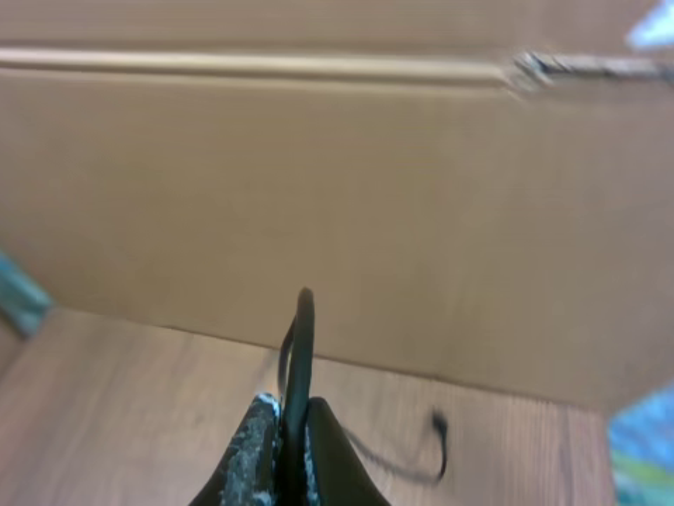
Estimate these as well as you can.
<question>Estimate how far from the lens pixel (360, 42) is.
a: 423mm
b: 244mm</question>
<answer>b</answer>
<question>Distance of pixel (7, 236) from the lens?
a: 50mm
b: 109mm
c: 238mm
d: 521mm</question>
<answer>d</answer>
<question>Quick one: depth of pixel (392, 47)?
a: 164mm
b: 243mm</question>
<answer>b</answer>
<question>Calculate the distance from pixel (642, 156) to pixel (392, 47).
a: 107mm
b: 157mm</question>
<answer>b</answer>
